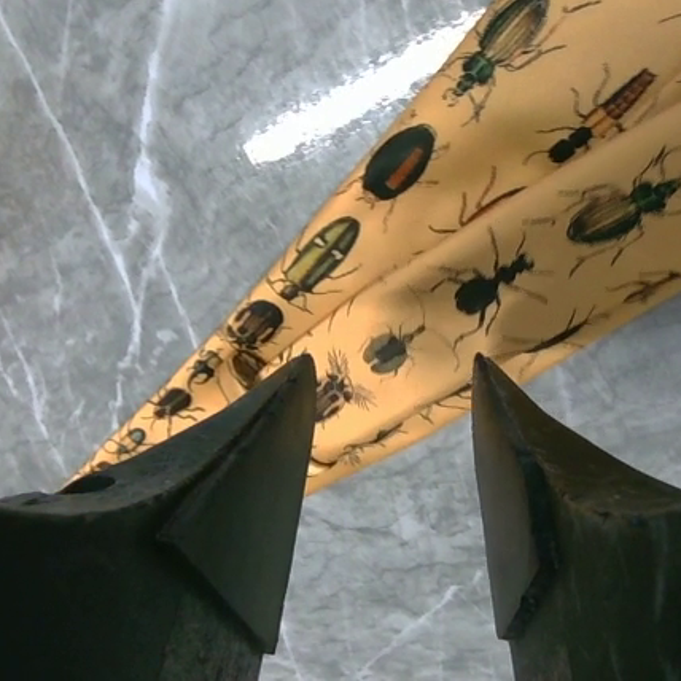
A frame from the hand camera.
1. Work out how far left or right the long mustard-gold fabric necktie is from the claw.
Right by 5.6 centimetres.
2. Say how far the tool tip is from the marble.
10.4 centimetres.
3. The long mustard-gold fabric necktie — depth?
12.0 centimetres.
